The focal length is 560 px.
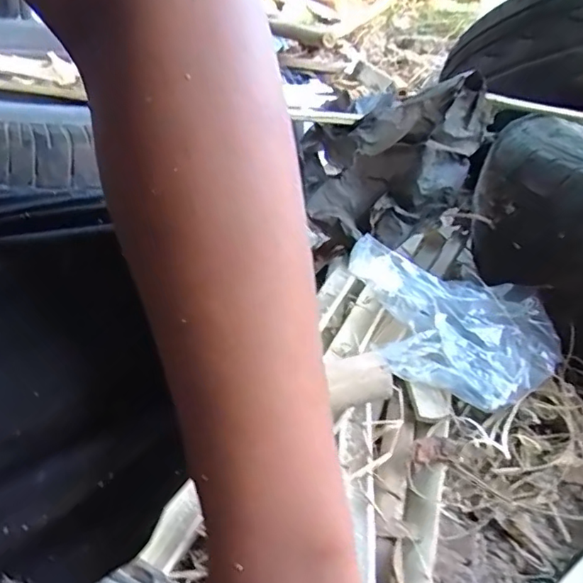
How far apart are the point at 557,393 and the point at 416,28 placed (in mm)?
2142

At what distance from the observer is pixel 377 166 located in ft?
2.061

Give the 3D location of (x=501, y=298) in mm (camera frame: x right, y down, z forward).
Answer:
(200, 7, 531)

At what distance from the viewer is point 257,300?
7.40 inches

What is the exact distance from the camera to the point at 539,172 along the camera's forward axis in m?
0.535

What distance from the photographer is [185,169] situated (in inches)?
7.08

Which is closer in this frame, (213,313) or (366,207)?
(213,313)

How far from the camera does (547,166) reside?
53.2cm

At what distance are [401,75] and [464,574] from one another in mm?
1634

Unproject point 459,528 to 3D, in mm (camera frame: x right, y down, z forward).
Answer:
(121, 171, 404)

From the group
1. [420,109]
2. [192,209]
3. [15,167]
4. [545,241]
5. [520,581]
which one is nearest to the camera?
[192,209]

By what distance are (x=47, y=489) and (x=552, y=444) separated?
411 mm

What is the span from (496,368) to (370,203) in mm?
239

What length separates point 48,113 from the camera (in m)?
0.489

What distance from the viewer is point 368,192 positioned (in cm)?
63.4

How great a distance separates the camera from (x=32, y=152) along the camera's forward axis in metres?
0.469

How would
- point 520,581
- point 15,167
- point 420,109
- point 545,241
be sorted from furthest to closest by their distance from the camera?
point 420,109 > point 545,241 > point 15,167 > point 520,581

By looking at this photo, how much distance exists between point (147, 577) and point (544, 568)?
27.1 cm

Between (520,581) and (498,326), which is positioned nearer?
(520,581)

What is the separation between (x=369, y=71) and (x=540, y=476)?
1462 millimetres

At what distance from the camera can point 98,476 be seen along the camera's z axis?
0.763 ft

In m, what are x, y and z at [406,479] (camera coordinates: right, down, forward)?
(0.086, 0.142, 0.422)

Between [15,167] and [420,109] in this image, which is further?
[420,109]
